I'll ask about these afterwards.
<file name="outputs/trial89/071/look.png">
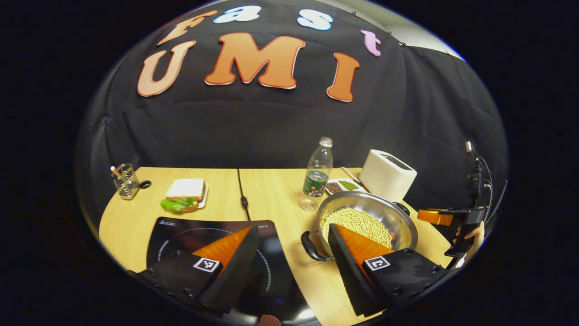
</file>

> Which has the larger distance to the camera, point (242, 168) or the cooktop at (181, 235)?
Point (242, 168)
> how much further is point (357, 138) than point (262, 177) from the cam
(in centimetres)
Roughly 18.4 centimetres
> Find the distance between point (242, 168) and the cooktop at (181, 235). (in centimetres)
Roughly 45.9 centimetres
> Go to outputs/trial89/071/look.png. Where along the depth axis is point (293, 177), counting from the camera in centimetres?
Roughly 56.5 centimetres
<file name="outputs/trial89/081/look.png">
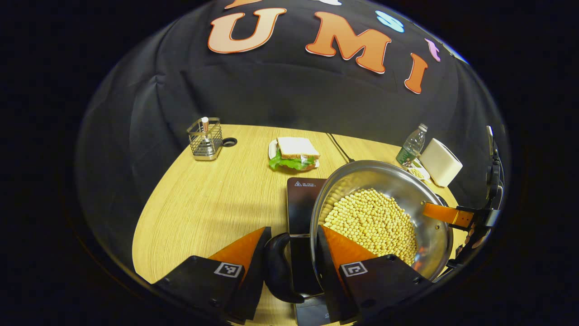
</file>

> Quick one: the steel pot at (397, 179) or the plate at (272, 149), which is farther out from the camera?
The plate
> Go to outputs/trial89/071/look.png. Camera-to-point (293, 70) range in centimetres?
Roughly 45.5 centimetres
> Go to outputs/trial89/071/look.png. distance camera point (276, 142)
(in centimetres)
Roughly 60.8 centimetres
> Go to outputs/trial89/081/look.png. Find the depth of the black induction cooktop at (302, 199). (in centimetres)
Roughly 25.8 centimetres
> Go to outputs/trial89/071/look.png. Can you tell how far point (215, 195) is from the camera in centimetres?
Roughly 39.3 centimetres
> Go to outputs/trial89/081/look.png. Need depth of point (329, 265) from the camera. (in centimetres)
Roughly 7.1 centimetres
